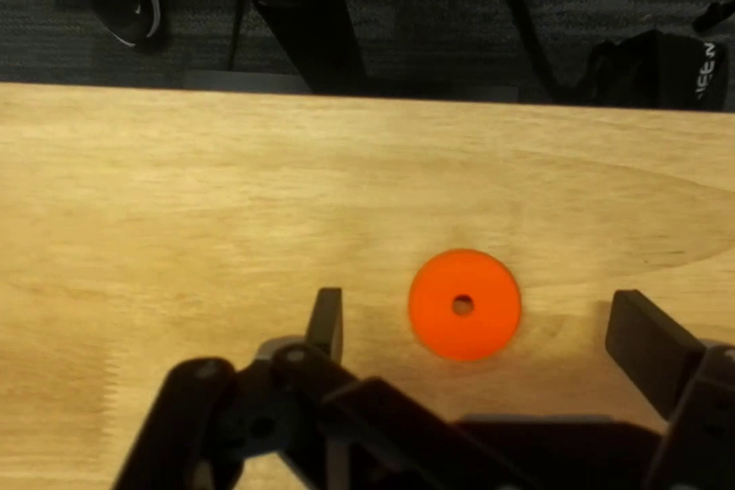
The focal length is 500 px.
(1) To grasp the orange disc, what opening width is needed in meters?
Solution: Approx. 0.037m.
